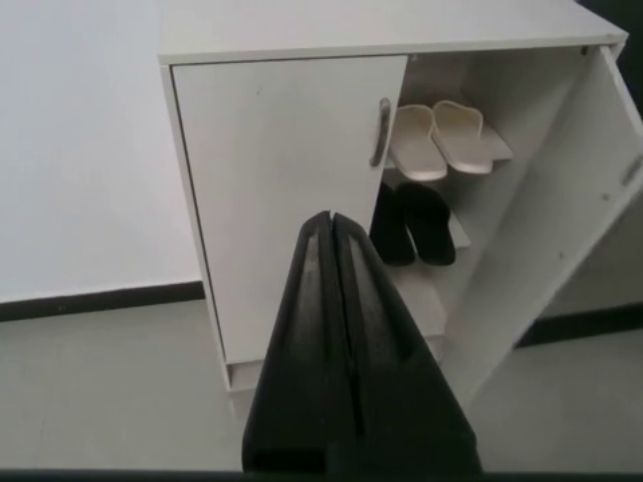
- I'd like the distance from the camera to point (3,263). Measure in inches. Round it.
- Its depth is about 35 inches.
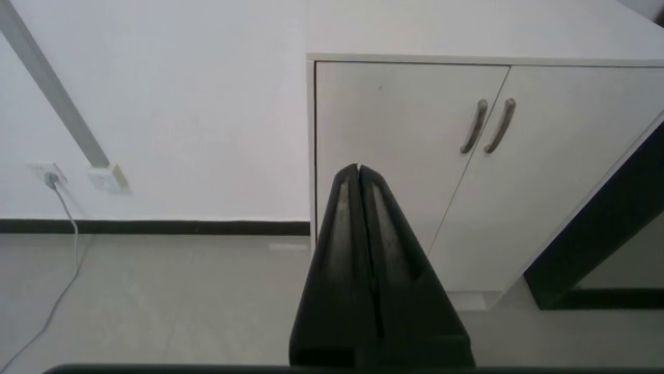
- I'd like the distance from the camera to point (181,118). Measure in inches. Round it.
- Its depth is about 31 inches.
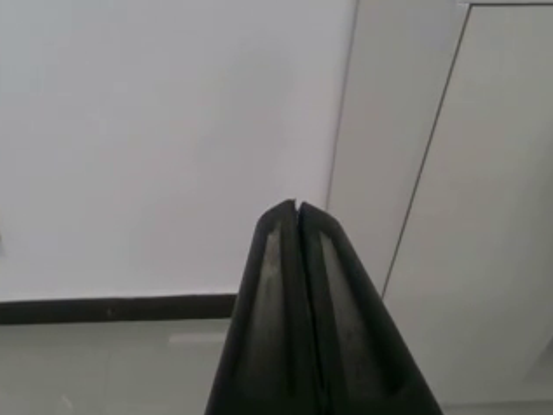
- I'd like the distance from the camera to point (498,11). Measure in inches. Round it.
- Its depth is about 15 inches.
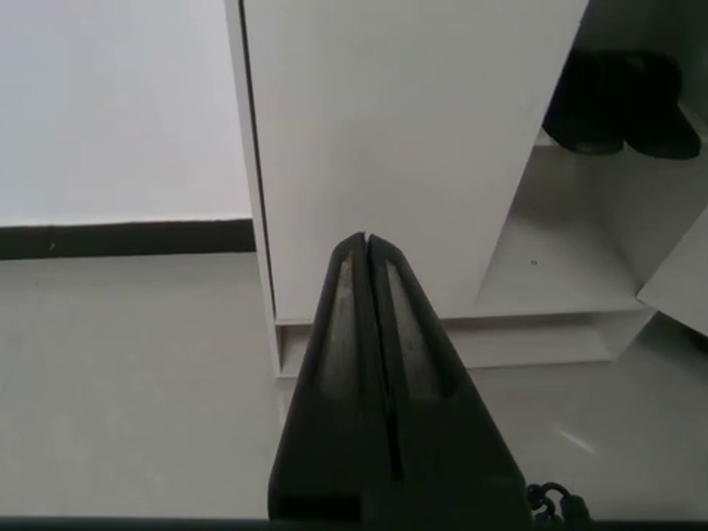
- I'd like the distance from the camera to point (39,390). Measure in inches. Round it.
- Its depth is about 25 inches.
